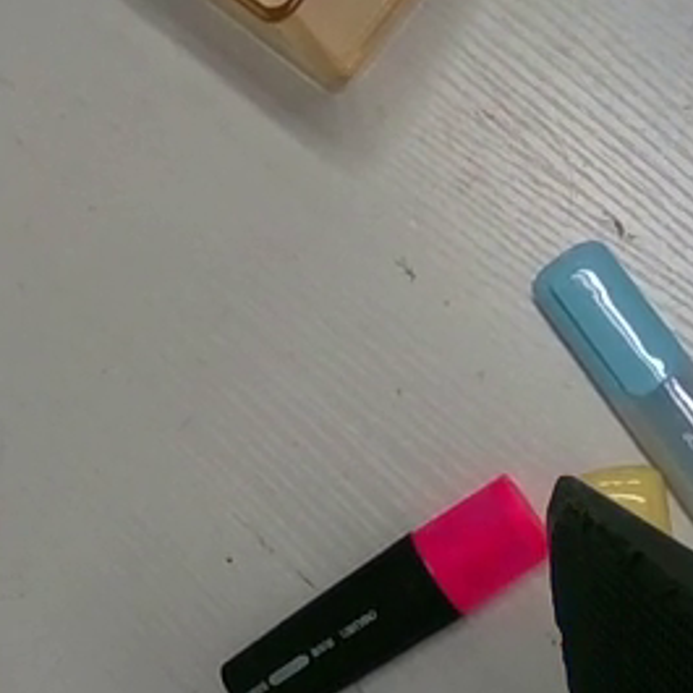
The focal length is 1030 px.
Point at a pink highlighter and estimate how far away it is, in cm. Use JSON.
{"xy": [453, 563], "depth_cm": 28.1}
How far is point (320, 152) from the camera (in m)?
0.319
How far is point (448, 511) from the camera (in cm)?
29.1
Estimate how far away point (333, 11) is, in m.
0.280
